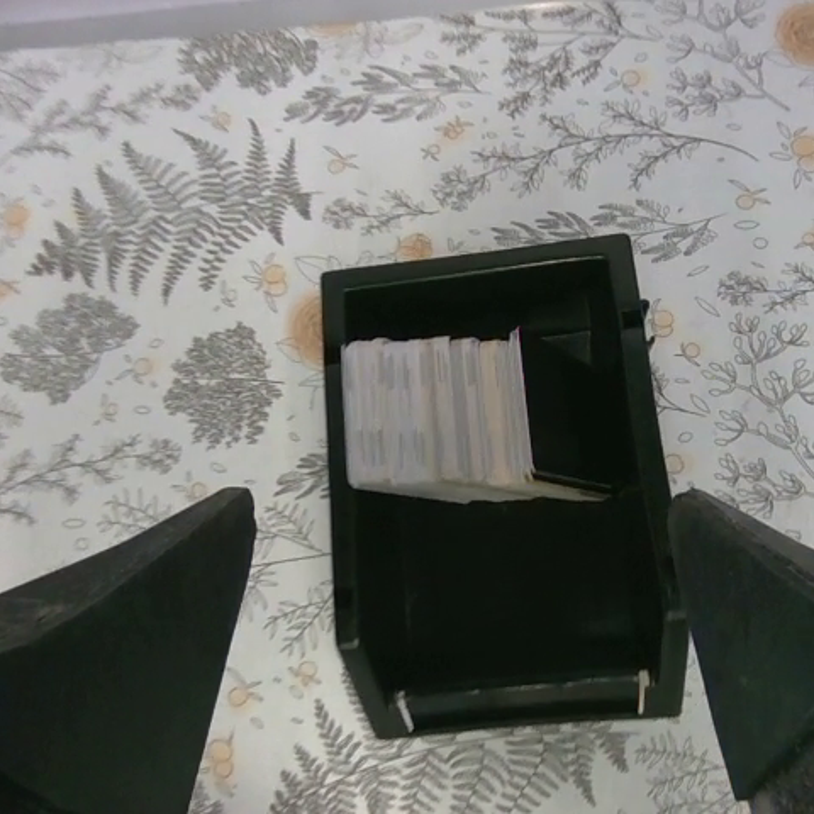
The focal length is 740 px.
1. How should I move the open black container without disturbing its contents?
Keep it level and move slowly.
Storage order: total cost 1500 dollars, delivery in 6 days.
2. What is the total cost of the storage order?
The total cost is 1500 dollars.
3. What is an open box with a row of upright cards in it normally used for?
It is normally used to store cards and keep them in order.
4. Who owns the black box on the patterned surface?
The photo doesn't show who owns it, so I can't tell.
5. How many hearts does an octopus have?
Three hearts.
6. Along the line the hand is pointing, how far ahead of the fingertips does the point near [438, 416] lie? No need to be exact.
9cm.
